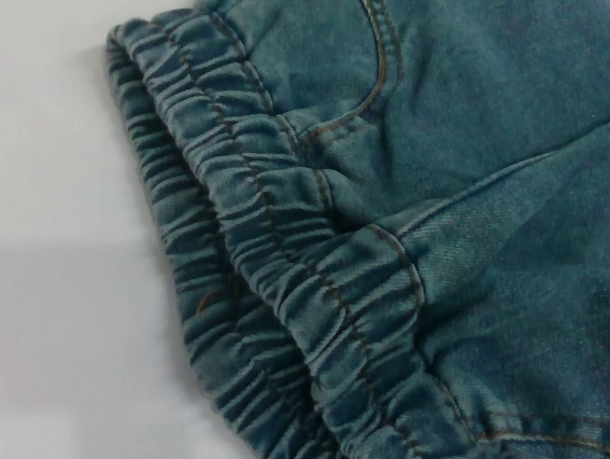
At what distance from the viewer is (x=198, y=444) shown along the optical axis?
20.1cm

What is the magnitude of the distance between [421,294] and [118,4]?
0.531 ft

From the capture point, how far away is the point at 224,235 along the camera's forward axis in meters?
0.218

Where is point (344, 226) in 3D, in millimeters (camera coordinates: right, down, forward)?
(14, -1, 232)

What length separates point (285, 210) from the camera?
222 mm

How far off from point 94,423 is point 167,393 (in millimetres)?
23

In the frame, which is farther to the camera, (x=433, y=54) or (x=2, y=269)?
(x=433, y=54)

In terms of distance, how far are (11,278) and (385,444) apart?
126 millimetres

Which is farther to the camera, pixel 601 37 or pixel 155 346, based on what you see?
pixel 601 37

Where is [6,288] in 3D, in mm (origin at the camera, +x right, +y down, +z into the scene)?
(-93, 18, 206)

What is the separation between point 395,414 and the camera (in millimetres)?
200

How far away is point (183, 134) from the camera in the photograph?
22.4 cm

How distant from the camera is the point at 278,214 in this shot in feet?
0.723

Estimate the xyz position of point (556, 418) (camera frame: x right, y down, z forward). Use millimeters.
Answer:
(82, 62, 214)

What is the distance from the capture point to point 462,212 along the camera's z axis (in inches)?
9.48

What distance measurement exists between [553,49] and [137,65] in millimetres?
183

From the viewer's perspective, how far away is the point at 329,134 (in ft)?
0.821

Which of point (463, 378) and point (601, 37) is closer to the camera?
point (463, 378)

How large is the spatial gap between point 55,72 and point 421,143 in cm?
14.0

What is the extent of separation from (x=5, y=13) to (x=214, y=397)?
0.162m

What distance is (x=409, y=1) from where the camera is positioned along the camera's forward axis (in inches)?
11.47
